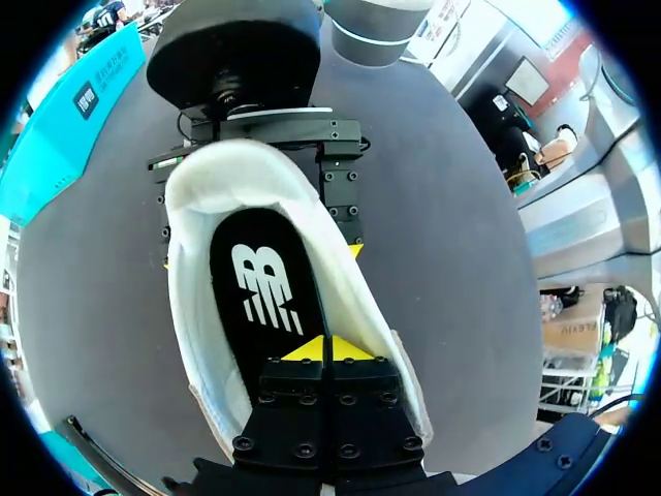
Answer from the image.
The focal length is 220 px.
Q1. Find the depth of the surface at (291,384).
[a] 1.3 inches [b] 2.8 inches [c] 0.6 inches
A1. b

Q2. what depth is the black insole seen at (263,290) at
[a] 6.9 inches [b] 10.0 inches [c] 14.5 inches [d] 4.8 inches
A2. d

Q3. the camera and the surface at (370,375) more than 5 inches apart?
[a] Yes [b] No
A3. b

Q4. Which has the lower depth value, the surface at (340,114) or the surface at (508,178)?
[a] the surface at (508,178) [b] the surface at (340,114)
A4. b

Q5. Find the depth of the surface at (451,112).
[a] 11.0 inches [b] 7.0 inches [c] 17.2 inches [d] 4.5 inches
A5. a

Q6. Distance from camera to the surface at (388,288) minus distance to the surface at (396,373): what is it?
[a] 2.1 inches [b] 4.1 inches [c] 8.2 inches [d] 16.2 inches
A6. b

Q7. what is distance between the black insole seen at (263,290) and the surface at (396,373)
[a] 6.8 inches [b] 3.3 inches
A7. b

